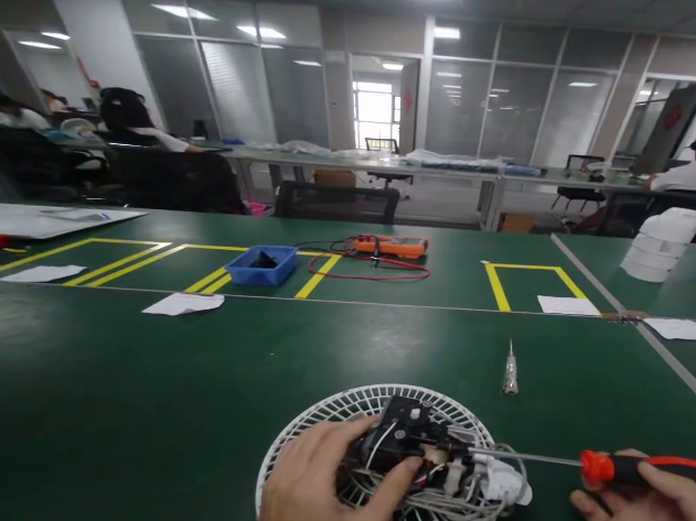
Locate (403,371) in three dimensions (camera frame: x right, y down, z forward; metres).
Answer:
(0.073, 0.198, 0.446)

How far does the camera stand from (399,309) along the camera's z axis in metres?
0.614

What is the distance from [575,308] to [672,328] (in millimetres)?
172

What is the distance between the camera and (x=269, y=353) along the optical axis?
522 millimetres

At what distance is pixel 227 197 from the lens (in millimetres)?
2082

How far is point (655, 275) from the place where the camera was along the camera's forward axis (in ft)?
2.181

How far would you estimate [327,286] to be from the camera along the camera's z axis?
0.735 m

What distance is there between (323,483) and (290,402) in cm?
21.3

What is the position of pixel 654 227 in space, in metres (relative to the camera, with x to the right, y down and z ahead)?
(0.698, -0.109, 0.666)

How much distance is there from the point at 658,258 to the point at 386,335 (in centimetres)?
67.6

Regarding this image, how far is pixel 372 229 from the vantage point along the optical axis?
1.273 m

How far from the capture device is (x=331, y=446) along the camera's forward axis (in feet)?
0.783

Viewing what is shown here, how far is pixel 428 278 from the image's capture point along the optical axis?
0.759 meters

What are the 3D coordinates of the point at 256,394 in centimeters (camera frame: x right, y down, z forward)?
(-10.7, 22.0, 45.1)

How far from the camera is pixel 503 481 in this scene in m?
0.223
